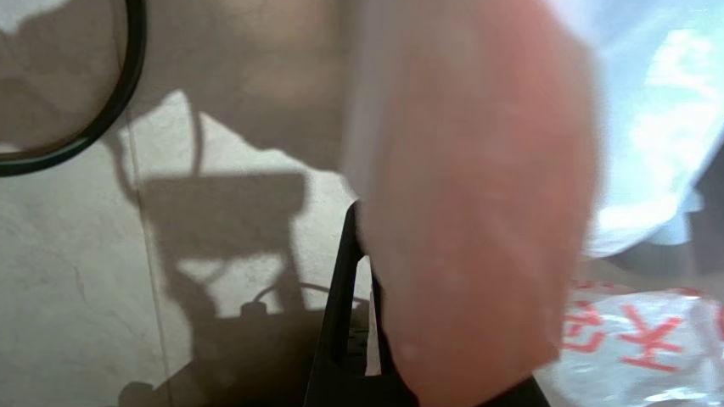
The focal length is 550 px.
From the camera, how far is the spot at pixel (148, 133), in centimeters?

45.7 cm

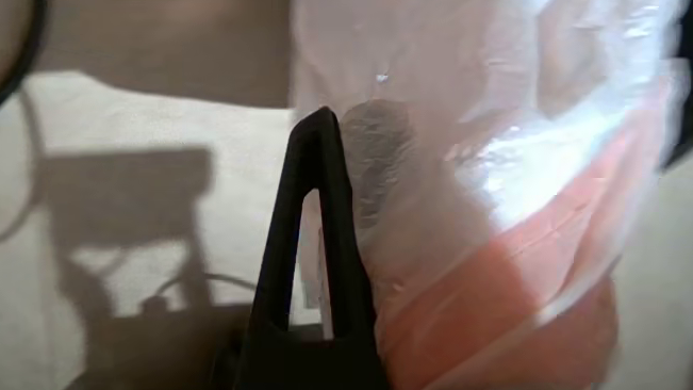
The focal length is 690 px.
From the camera, how far is the spot at pixel (682, 257), in centimeters?

85.2 cm

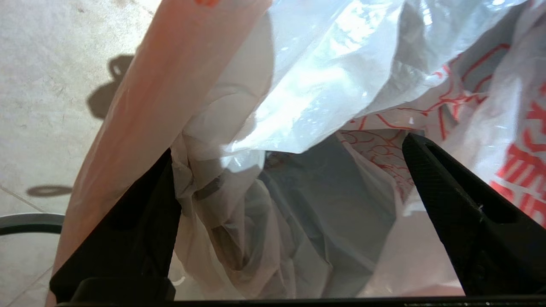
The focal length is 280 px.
From the camera, how far is the spot at pixel (47, 195), in centimeters?

33.3 cm

